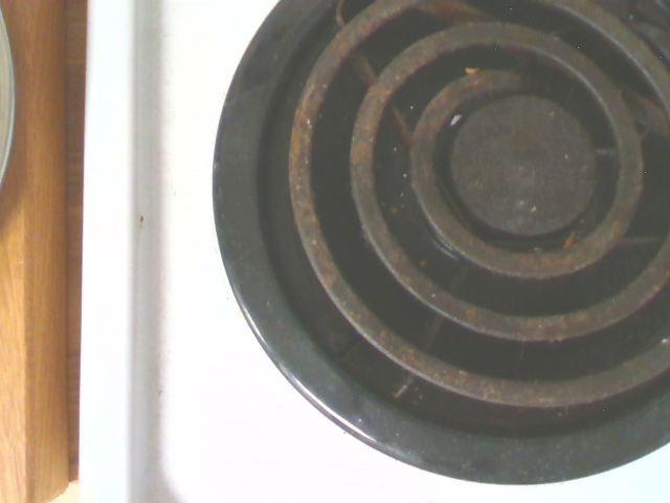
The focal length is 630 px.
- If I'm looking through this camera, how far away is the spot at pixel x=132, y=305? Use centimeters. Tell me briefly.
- Approximately 20.0cm.
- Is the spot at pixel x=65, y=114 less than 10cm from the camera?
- No.
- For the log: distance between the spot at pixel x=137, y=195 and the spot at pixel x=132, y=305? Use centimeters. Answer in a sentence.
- My estimate is 3.5cm.
